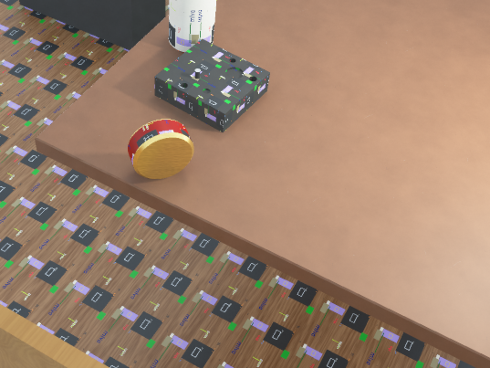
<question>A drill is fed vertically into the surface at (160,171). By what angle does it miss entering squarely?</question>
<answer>90°</answer>
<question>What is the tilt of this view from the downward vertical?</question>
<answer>42°</answer>
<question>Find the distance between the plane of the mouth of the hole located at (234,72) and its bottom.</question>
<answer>0.4 cm</answer>
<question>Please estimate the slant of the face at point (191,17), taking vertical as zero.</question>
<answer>0°</answer>
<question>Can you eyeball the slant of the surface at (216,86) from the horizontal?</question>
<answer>0°</answer>
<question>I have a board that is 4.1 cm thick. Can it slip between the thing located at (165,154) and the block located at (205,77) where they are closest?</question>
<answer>yes</answer>
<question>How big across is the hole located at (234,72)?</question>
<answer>2.7 cm</answer>
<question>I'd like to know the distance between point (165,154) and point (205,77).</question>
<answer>18.5 cm</answer>
